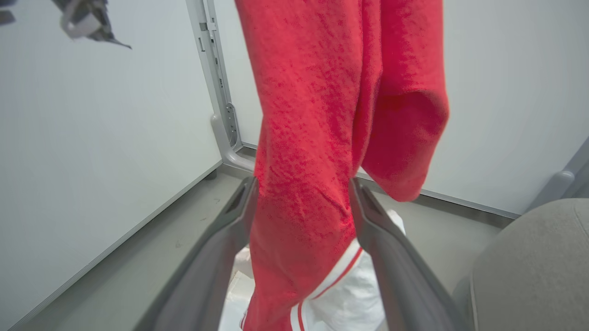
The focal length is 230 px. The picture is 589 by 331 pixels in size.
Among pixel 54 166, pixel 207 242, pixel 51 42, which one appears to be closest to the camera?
pixel 207 242

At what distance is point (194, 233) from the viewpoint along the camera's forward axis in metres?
0.66

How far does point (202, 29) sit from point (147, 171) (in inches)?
16.77

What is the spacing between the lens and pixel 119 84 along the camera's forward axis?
46.6 cm

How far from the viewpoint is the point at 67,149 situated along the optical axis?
16.28 inches

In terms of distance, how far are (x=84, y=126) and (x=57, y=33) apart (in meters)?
0.17

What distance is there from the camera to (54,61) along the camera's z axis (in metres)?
0.36

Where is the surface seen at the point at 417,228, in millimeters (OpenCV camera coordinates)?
(358, 187, 652)

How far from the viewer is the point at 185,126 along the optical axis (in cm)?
63.6

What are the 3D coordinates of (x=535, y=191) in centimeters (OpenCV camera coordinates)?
(60.0, 6.7, 53.4)

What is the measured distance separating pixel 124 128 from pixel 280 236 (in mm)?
534

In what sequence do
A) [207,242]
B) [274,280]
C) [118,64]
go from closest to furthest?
[207,242], [274,280], [118,64]

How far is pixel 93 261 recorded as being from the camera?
50.6cm

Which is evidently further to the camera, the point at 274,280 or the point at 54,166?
the point at 54,166

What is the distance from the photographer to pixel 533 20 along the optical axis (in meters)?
0.38

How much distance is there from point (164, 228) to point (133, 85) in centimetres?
41.8

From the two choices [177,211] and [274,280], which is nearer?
[274,280]

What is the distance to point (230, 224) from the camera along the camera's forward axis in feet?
0.26

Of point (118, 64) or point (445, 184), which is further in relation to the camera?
point (445, 184)

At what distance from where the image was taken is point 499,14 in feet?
1.31

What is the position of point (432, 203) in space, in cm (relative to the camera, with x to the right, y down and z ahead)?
(45.3, 12.7, 73.2)

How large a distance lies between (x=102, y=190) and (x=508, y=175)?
0.96 metres

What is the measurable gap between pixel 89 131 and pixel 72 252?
0.26 metres
